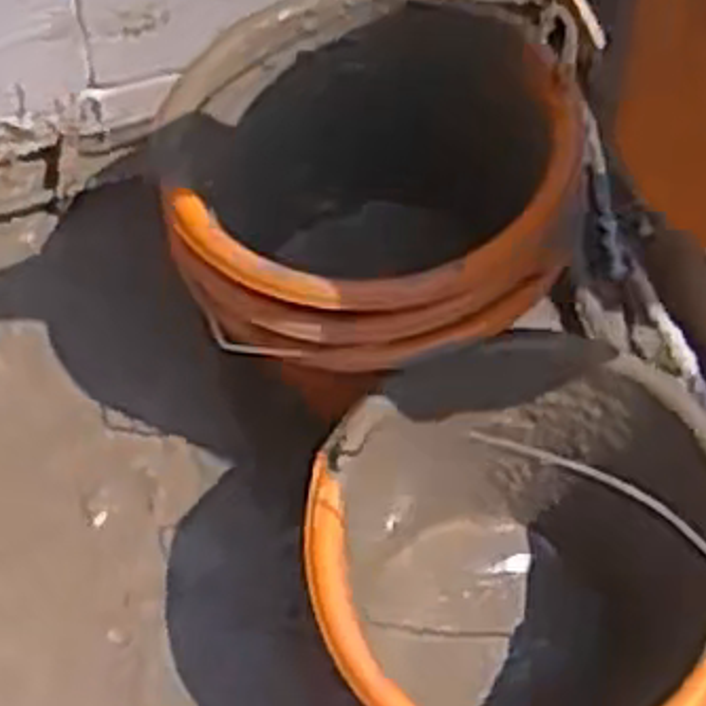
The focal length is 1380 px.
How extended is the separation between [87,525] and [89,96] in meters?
0.316

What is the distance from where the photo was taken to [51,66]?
965 millimetres

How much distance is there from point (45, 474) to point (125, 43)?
30.8 centimetres

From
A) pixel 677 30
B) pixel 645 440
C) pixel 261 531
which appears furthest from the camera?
pixel 261 531

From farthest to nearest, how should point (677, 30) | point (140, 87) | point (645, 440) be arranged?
1. point (140, 87)
2. point (645, 440)
3. point (677, 30)

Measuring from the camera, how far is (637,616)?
85.1cm

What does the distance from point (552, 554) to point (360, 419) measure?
201mm

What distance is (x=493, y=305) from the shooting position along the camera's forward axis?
0.781m

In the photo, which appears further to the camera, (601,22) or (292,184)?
(601,22)

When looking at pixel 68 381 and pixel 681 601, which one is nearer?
pixel 681 601

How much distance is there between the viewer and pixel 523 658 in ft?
2.858

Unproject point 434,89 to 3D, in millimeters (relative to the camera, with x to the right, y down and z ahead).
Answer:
(54, -173, 906)

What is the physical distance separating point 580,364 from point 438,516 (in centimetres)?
16.2

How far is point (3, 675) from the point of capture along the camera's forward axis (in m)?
0.861

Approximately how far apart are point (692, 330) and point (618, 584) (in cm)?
20.9

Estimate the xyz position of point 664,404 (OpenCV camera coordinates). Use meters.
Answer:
(0.182, 0.030, 0.804)

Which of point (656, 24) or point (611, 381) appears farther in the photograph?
point (611, 381)

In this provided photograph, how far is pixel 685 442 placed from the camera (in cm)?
80.2

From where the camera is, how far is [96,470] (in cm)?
92.1

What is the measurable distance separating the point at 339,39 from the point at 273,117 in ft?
0.242

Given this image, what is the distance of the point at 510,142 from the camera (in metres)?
0.915

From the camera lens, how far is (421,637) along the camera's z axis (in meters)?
0.886

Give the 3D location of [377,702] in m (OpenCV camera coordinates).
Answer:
(0.013, 0.182, 0.715)
